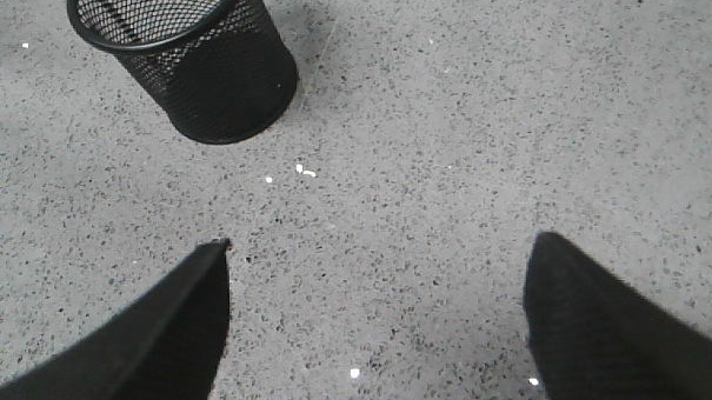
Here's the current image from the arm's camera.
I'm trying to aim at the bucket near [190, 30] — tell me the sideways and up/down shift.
left: 8.2 cm, then up: 2.0 cm
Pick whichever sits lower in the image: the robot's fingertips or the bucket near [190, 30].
the robot's fingertips
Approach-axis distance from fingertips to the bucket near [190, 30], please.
around 15.4 cm
